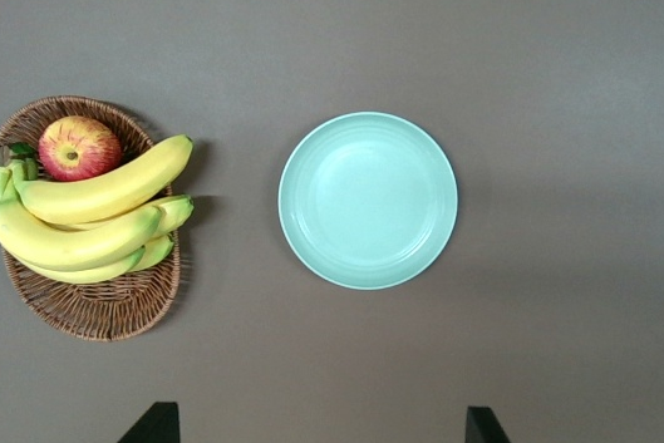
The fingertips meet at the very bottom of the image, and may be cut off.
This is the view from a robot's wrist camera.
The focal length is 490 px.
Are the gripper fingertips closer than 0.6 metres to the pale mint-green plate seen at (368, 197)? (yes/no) yes
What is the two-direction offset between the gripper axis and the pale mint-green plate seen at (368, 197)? right 0.026 metres and up 0.087 metres
